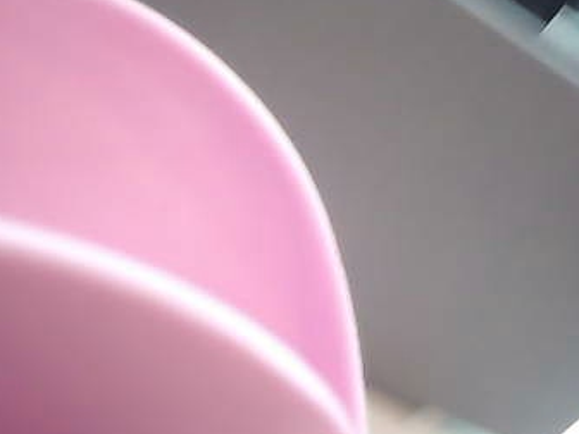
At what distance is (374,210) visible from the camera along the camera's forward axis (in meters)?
0.59

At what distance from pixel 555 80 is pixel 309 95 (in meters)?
0.16

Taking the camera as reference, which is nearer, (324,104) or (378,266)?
(324,104)

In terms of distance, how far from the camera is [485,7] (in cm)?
47.9

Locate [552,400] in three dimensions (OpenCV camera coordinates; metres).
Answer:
(0.229, 0.160, 0.673)

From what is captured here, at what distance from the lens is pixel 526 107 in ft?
1.68

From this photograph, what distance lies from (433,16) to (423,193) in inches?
5.41

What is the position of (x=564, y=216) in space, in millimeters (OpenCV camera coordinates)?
(199, -1, 558)

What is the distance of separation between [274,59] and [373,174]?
0.11 meters

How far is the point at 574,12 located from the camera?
3.29 meters

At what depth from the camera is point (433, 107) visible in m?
0.53

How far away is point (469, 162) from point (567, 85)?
85 millimetres

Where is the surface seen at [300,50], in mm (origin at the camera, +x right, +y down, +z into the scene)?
(8, -110, 518)

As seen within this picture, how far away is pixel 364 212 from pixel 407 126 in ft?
0.28

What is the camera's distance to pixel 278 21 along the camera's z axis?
509 millimetres

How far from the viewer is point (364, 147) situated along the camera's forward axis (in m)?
0.56

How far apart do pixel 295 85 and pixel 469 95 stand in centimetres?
11.7

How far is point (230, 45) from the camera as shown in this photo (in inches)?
20.69

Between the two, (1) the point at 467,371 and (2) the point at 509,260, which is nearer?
(2) the point at 509,260

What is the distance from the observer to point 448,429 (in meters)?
0.74
